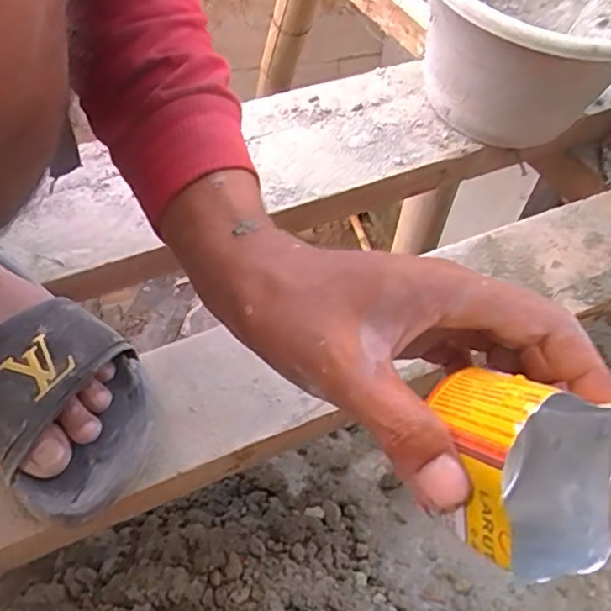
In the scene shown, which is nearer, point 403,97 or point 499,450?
point 499,450

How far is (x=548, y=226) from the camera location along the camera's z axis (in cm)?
52.8

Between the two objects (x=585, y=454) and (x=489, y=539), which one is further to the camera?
(x=585, y=454)

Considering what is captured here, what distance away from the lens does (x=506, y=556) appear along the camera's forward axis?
20.2 centimetres

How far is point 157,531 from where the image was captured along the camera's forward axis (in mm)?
524

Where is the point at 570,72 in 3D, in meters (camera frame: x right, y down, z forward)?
(0.203, -0.179, 0.446)

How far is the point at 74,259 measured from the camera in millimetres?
513

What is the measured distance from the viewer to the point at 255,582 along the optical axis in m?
0.474

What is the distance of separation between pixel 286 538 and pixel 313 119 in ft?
1.300

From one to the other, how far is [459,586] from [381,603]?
0.217 feet

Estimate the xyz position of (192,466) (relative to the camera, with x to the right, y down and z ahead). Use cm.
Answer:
(-7.7, 10.9, 41.5)

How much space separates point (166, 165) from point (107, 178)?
0.964ft

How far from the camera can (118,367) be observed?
0.426 metres

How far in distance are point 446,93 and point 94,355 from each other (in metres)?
0.398

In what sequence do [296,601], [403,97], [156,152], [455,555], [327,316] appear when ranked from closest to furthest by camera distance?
[327,316] → [156,152] → [296,601] → [455,555] → [403,97]

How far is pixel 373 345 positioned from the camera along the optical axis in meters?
0.228

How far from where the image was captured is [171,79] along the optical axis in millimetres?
285

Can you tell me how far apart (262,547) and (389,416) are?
33.6cm

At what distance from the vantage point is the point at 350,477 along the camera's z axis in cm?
57.4

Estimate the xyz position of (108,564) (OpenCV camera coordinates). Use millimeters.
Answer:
(-160, 210, 502)

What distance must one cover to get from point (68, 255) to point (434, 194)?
364mm

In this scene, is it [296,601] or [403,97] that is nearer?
[296,601]

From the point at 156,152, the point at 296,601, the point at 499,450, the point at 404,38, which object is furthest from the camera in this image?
the point at 404,38
